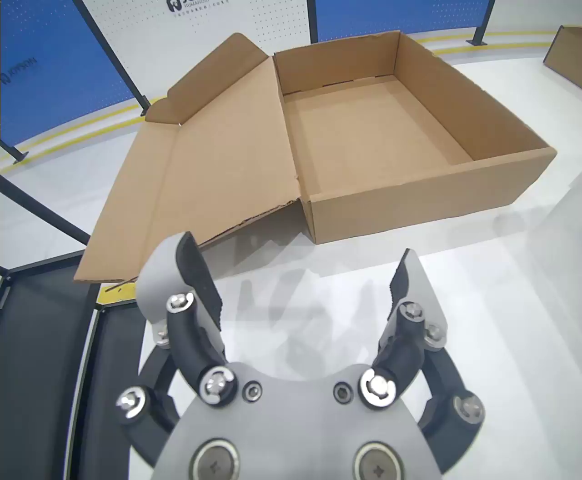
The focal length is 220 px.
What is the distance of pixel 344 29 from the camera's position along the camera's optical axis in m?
1.637

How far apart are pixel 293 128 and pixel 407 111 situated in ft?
0.561

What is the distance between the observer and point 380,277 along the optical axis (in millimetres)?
200

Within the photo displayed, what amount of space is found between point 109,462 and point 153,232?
687 millimetres

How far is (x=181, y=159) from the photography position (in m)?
0.340

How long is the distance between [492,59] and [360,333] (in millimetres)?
2573

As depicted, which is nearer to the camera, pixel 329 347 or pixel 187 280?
pixel 187 280

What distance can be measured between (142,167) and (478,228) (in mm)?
453

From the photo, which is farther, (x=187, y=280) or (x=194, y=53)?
(x=194, y=53)

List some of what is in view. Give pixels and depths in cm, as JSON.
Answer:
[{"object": "open cardboard box", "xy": [387, 113], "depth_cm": 31.8}]

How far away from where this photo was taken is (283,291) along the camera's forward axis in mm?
209

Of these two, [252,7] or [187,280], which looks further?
[252,7]

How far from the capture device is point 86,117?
183.4 centimetres

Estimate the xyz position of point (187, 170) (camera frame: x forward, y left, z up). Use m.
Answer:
(0.313, 0.153, 0.103)

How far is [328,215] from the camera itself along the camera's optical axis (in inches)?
7.44

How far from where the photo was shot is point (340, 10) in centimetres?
151.9

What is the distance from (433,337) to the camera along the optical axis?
3.09 inches

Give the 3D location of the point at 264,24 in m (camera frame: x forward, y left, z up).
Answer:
(1.595, 0.221, 1.690)
